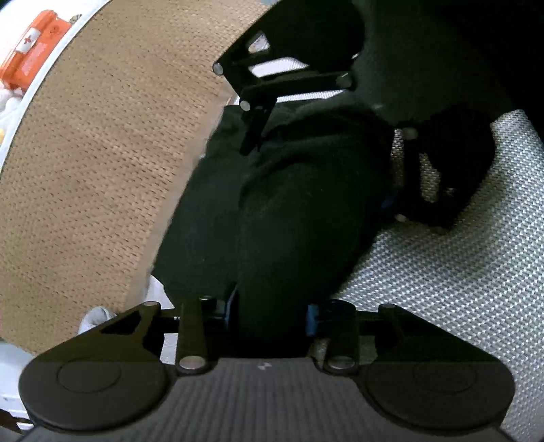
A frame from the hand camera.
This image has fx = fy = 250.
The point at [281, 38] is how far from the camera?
Close to 0.088m.
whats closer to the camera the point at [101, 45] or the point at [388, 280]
The point at [388, 280] is closest.
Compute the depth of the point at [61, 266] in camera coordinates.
Estimated at 0.350m.
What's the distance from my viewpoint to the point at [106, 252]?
Roughly 0.390m from the viewpoint.
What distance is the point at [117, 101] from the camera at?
Approximately 0.354m.
